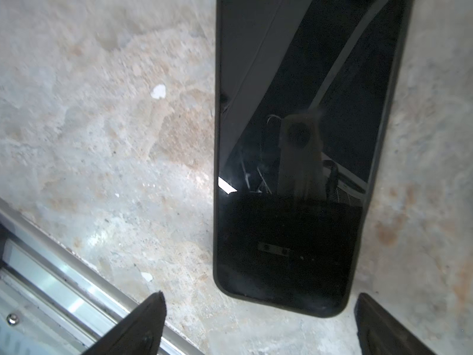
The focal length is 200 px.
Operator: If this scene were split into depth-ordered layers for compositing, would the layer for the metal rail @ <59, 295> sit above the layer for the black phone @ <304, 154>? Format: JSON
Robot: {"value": "no"}
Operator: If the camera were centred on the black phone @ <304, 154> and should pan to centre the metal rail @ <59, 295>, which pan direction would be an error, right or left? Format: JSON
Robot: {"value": "right"}
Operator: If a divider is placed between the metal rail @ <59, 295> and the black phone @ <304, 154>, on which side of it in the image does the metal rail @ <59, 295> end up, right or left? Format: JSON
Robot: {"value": "left"}
